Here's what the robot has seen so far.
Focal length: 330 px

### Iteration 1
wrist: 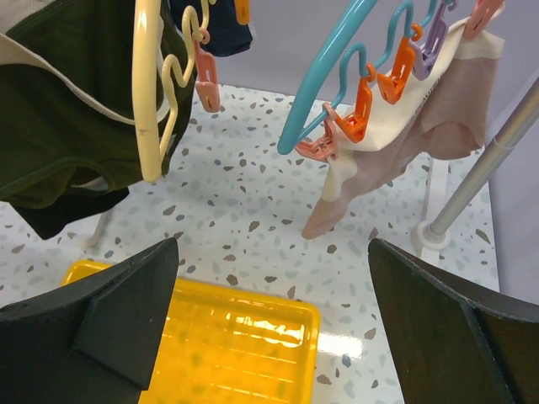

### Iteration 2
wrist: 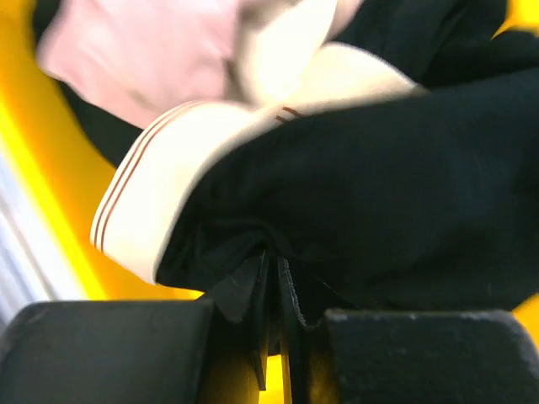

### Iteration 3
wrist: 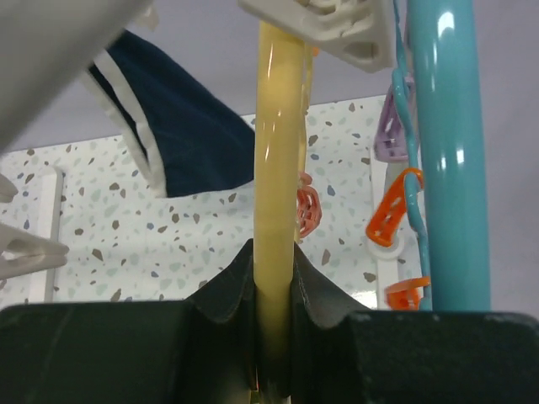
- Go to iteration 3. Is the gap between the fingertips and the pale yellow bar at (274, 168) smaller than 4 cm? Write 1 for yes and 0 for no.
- 0
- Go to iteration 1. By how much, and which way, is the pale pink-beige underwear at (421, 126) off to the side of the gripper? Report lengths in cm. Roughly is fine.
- 18 cm right
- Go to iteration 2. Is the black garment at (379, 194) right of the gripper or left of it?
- right
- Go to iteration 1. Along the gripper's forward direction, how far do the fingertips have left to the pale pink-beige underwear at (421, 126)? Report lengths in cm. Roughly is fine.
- 26 cm
